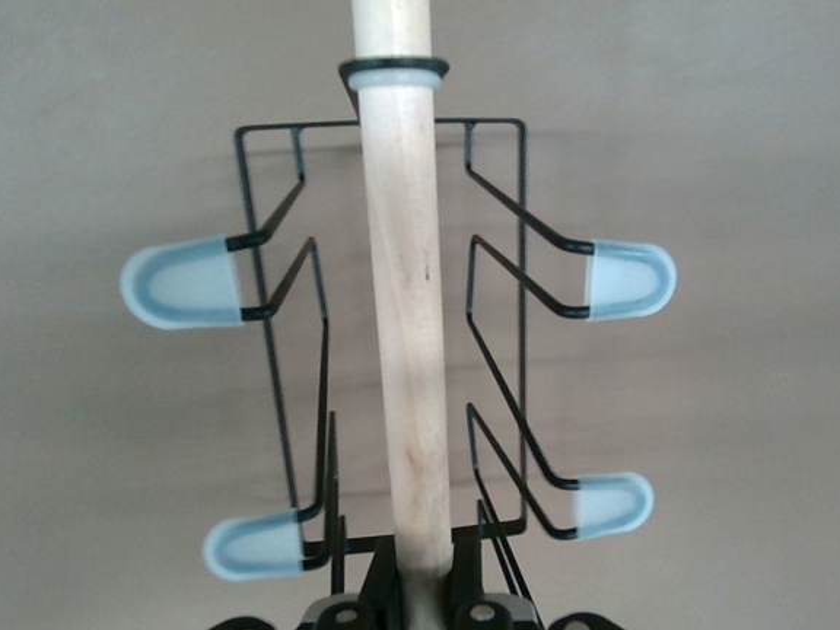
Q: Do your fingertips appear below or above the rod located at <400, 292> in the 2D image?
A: The fingertips appear below the rod located at <400, 292> in the 2D image.
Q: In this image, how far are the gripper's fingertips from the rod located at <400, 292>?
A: From the end effector fingertips to the rod located at <400, 292> it is 0.087 m.
